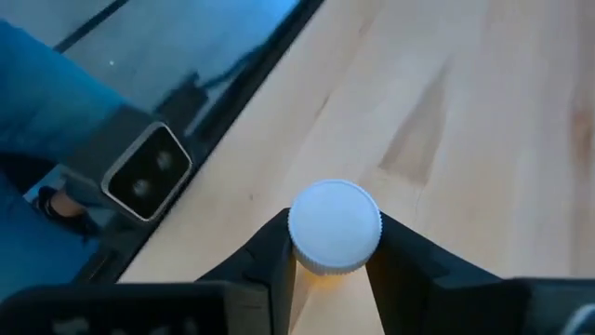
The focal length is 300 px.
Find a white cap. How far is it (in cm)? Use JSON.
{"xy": [336, 221], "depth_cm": 8.6}
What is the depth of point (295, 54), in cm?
24.4
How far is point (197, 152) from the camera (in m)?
0.19
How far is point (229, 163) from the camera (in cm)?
19.4
